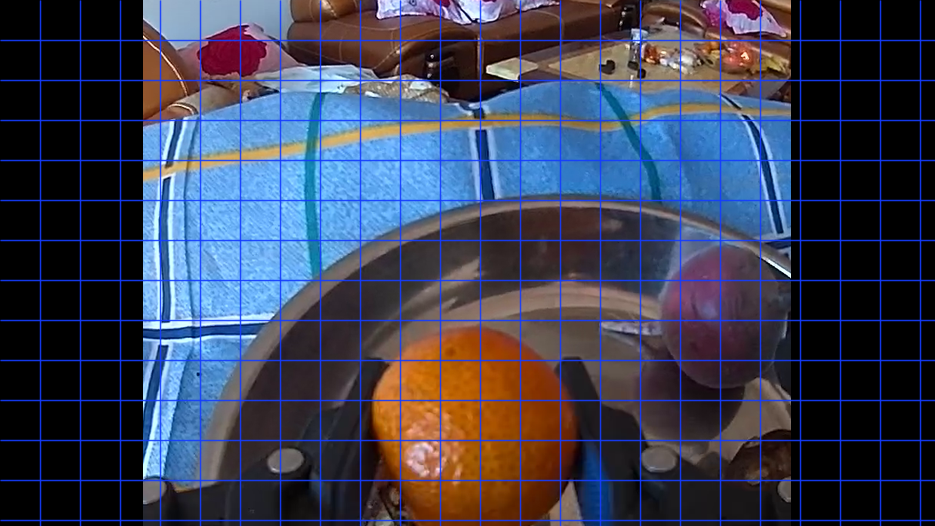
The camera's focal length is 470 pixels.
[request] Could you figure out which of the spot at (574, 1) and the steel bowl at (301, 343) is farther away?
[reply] the spot at (574, 1)
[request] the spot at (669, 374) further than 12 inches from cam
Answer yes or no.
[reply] no
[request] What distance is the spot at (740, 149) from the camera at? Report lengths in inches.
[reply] 8.6 inches
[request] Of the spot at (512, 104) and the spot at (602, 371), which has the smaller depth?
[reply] the spot at (602, 371)
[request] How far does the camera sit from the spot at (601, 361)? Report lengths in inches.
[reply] 7.1 inches
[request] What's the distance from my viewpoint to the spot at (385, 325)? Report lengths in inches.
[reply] 7.0 inches
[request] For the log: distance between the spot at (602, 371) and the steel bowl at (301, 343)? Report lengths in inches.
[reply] 4.4 inches
